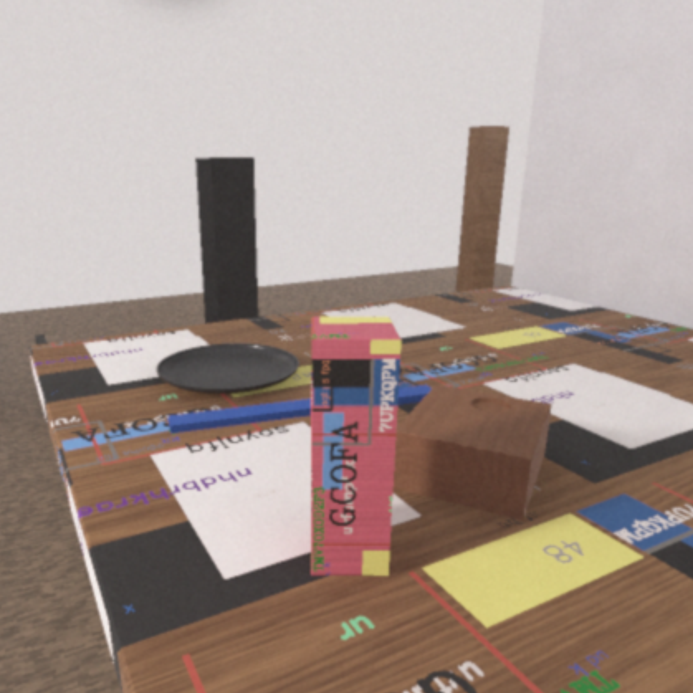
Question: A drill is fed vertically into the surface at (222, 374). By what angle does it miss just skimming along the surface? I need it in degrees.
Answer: 90

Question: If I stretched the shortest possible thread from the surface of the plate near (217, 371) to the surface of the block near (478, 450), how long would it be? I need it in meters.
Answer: 0.146

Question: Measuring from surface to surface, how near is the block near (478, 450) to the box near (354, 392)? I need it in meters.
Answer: 0.050

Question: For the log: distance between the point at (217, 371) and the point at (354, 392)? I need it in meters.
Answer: 0.336

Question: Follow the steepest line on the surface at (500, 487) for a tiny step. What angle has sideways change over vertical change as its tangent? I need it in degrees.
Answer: 0

